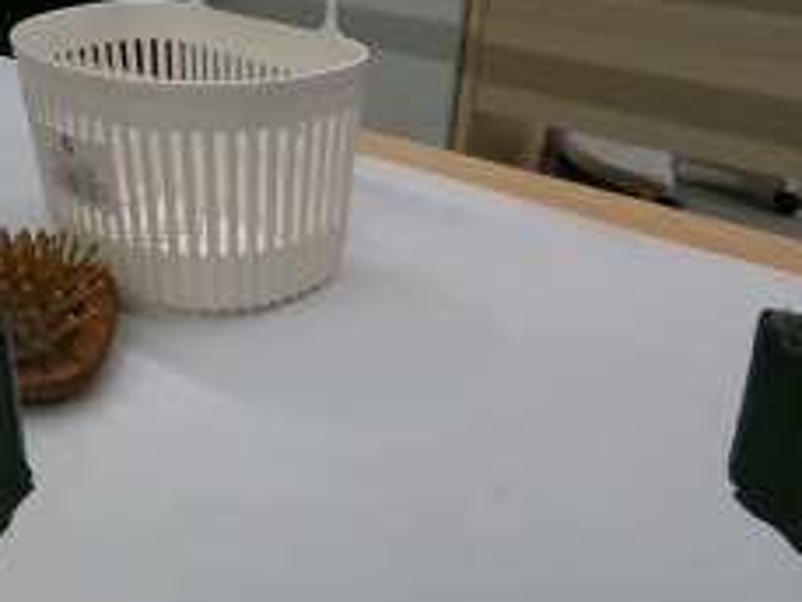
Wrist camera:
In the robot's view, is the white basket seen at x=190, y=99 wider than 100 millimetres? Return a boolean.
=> True
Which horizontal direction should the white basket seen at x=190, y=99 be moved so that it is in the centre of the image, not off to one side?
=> Right.
